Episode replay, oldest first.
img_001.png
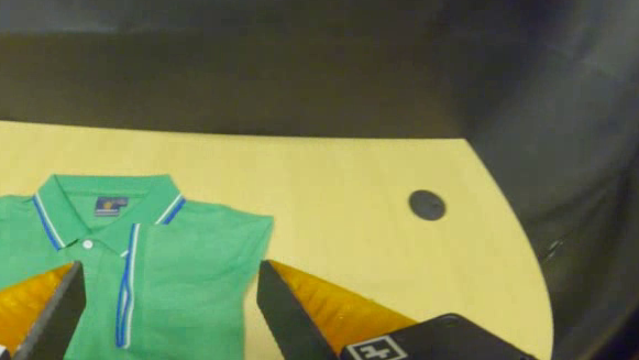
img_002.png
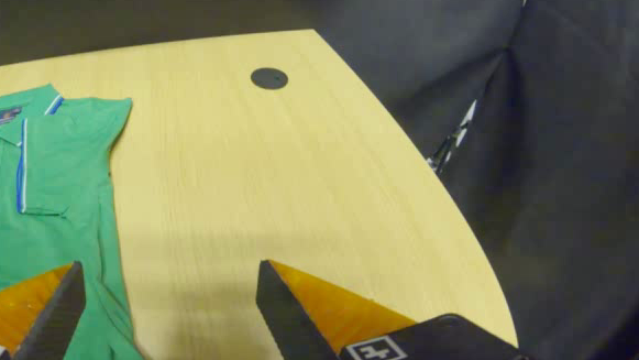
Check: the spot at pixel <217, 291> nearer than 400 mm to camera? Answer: Yes
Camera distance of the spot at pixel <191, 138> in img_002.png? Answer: 375 mm
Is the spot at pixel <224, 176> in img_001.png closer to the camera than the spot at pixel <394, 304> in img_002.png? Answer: No
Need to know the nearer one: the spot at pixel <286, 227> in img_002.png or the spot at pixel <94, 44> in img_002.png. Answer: The spot at pixel <286, 227> in img_002.png
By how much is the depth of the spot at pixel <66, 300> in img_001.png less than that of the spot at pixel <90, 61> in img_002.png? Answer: 327 mm
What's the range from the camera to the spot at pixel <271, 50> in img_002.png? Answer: 531 mm
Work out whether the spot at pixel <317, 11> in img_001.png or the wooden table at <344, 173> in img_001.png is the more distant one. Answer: The wooden table at <344, 173> in img_001.png
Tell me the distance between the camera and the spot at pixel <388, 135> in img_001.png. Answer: 523 mm
